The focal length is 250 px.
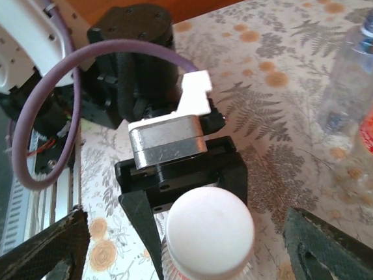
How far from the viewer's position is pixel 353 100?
12.58 inches

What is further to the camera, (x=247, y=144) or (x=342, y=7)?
(x=342, y=7)

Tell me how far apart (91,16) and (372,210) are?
711mm

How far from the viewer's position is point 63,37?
0.231 metres

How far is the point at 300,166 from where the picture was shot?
1.207ft

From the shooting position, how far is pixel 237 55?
53.1 cm

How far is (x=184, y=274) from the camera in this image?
10.4 centimetres

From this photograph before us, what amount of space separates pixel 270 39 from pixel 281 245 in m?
0.414

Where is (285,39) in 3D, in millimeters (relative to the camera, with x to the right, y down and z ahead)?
(207, -209, 529)

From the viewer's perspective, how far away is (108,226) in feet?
1.216

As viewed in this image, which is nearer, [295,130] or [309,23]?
[295,130]

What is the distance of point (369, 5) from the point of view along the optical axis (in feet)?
1.769

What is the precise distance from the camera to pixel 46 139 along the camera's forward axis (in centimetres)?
47.2

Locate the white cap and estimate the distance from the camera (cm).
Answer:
(210, 232), 10.7 cm

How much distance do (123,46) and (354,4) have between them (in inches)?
24.36

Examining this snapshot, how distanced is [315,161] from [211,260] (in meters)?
0.321

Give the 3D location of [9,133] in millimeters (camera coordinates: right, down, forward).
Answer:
(-363, -13, 508)
